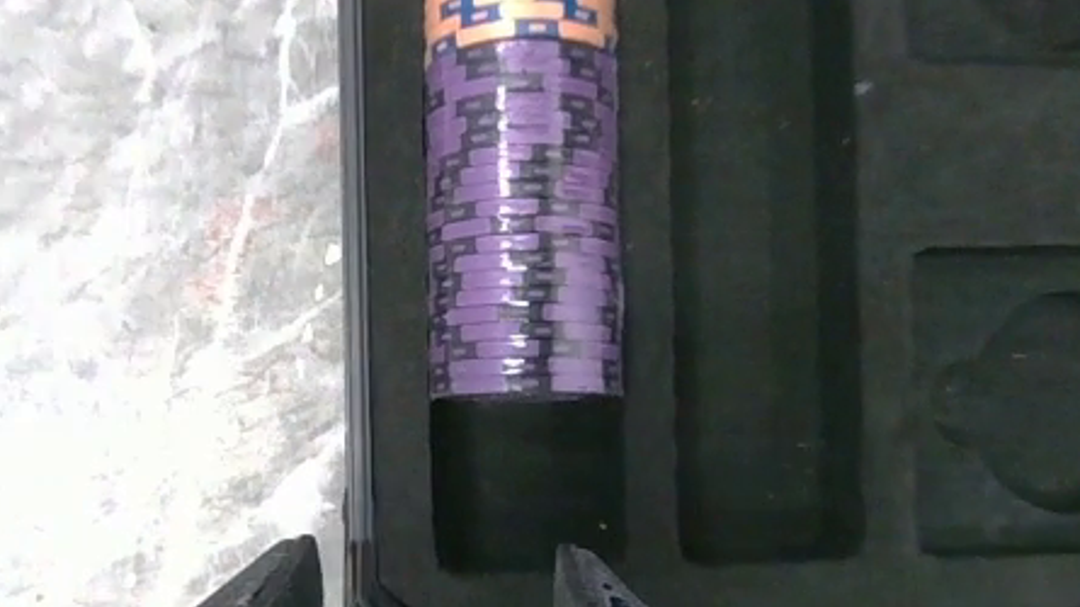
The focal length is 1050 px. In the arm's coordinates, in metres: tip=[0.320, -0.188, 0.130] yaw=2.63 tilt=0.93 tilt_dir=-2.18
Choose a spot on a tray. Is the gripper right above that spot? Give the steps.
Tray: pixel (1061, 108)
Spot straight below the gripper: (404, 540)
Offset right in the picture ≈ 0.141 m
Offset up in the picture ≈ 0.095 m
Picture right, in the arm's axes = (cos(yaw), sin(yaw)) = (cos(2.63), sin(2.63)) = (-0.872, 0.490)
Picture up, in the arm's axes = (-sin(yaw), cos(yaw)) = (-0.490, -0.872)
Move = offset right × picture right + offset up × picture up = 0.141 × (-0.872, 0.490) + 0.095 × (-0.490, -0.872) = (-0.170, -0.014) m
Goal = tip + move = (0.320, -0.188) + (-0.170, -0.014) = (0.150, -0.202) m
Distance to move = √((-0.170)² + (-0.014)²) = 0.171 m
Lined up (within 0.02 m)? 0.171 ≥ 0.02, so no
